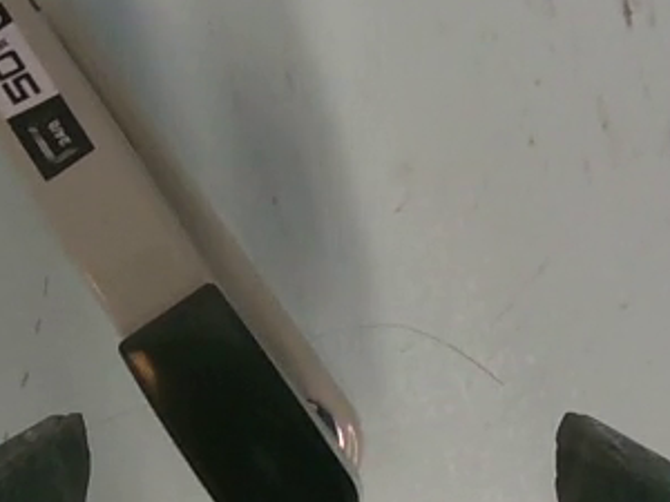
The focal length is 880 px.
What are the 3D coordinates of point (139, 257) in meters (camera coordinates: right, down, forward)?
(-0.043, 0.002, 0.191)

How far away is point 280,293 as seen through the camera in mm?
241

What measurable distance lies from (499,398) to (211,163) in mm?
104

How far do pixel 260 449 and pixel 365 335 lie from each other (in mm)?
66

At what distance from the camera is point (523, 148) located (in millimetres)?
243

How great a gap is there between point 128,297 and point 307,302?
2.50 inches

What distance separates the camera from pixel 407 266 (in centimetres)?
24.3

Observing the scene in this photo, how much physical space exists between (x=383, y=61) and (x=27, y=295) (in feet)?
0.376

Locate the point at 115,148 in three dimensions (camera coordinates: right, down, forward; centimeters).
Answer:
(-4.8, -2.2, 19.3)

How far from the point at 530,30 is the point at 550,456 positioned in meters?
0.119

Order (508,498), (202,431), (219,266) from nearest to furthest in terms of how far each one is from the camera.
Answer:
(202,431) → (219,266) → (508,498)

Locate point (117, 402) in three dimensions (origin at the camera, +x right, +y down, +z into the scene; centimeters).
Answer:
(-6.1, 4.2, 23.9)

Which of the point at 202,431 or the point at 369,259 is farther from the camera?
the point at 369,259

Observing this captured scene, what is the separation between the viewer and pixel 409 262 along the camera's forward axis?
0.243 meters

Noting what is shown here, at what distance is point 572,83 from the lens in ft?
0.795

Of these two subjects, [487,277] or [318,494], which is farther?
[487,277]

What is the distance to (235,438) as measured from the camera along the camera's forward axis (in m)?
0.185

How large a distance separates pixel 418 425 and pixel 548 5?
12.0cm

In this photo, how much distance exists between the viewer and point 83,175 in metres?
0.192

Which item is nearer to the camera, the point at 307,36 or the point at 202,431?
the point at 202,431

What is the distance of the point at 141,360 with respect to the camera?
186 millimetres

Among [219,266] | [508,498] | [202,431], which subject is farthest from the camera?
[508,498]

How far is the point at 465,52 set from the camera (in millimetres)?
240
